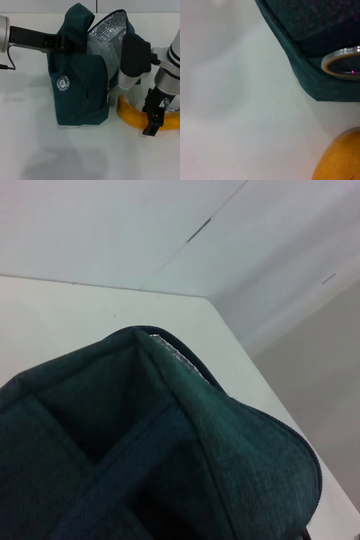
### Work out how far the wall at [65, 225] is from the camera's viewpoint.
42.4 cm

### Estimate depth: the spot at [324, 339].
133.0 cm

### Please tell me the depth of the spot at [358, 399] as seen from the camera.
129.4 cm

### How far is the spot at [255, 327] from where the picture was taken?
115.2 cm

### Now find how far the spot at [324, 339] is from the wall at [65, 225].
104.4 cm

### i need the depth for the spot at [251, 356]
138.9 cm

